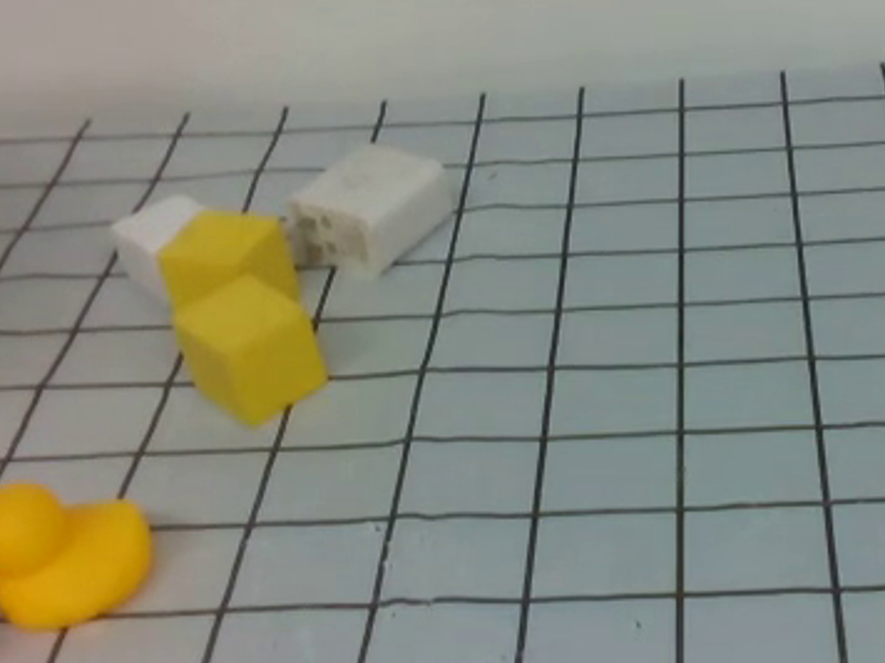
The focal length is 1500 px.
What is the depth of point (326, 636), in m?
0.48
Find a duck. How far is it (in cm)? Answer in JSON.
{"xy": [60, 557], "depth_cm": 47.8}
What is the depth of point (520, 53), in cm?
76.0
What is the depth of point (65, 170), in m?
0.72
